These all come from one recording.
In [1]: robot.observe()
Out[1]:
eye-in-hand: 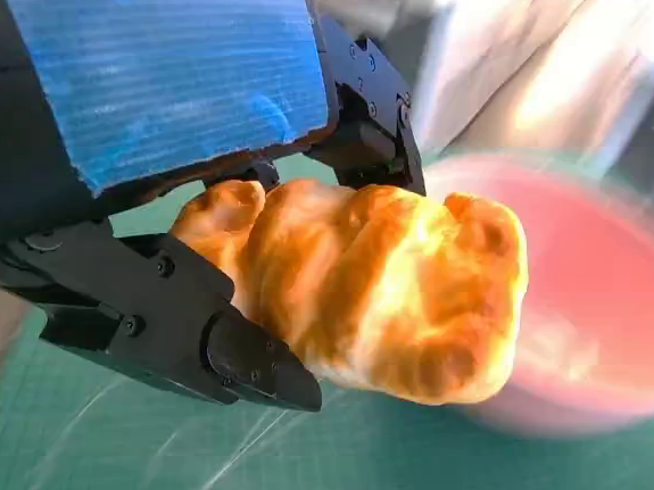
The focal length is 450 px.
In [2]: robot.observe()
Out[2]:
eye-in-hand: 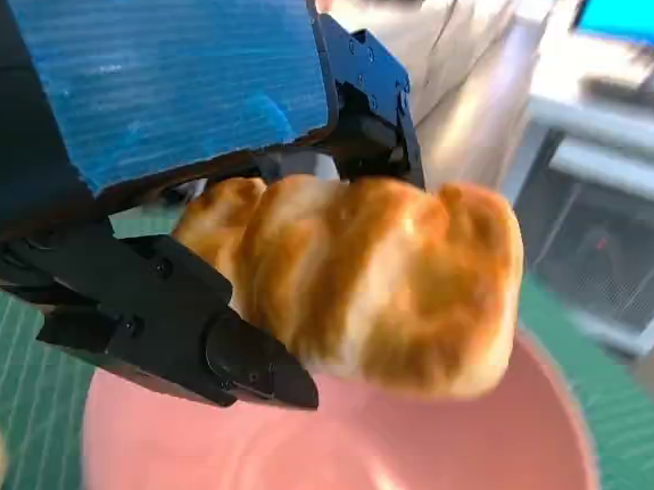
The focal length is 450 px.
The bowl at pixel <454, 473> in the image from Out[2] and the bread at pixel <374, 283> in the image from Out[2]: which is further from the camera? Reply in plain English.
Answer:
Ranking the bowl at pixel <454, 473> in the image from Out[2] and the bread at pixel <374, 283> in the image from Out[2] by depth, the farther comes out as the bowl.
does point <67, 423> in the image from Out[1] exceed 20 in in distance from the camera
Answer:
No.
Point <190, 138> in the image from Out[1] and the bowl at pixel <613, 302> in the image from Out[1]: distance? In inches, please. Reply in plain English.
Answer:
Straight-line distance, point <190, 138> in the image from Out[1] to the bowl at pixel <613, 302> in the image from Out[1]: 12.8 in.
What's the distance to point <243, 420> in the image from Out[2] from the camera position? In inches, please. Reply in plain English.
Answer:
From where the picture was taken, point <243, 420> in the image from Out[2] is about 9.0 in away.
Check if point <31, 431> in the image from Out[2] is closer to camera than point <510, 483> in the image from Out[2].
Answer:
No.
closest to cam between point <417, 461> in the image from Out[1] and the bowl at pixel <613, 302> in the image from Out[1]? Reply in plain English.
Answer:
Between the bowl at pixel <613, 302> in the image from Out[1] and point <417, 461> in the image from Out[1], the nearer to the camera turns out to be point <417, 461> in the image from Out[1].
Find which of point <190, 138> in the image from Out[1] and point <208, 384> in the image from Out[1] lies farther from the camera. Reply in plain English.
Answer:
In terms of distance to the camera, between point <190, 138> in the image from Out[1] and point <208, 384> in the image from Out[1] the larger belongs to point <208, 384> in the image from Out[1].
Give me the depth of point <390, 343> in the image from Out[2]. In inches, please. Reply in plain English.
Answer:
The camera sees point <390, 343> in the image from Out[2] at a depth of 4.2 in.
